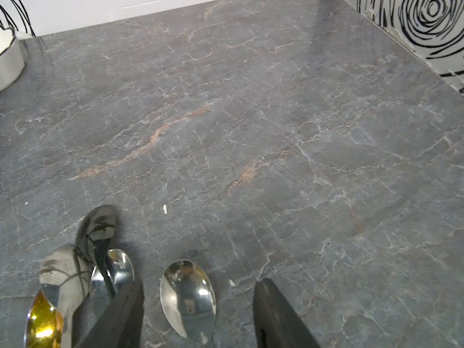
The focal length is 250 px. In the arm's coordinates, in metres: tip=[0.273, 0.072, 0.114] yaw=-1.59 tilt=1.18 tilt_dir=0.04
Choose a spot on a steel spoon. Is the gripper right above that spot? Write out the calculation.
Steel spoon: at (187, 297)
Spot straight below the gripper: (221, 334)
Error right in the picture ≈ -0.021 m
Error up in the picture ≈ 0.019 m
Picture right, in the arm's axes = (cos(yaw), sin(yaw)) = (cos(-1.59), sin(-1.59)) = (-0.019, -1.000)
Picture up, in the arm's axes = (-sin(yaw), cos(yaw)) = (1.000, -0.019)
Move = error right * picture right + error up * picture up = -0.021 * (-0.019, -1.000) + 0.019 * (1.000, -0.019) = (0.019, 0.021) m
New position = tip + move = (0.273, 0.072) + (0.019, 0.021) = (0.292, 0.093) m
Distance to move = sqrt(0.019^2 + 0.021^2) = 0.028 m
Lined up (within 0.02 m)? 0.028 >= 0.02, so no
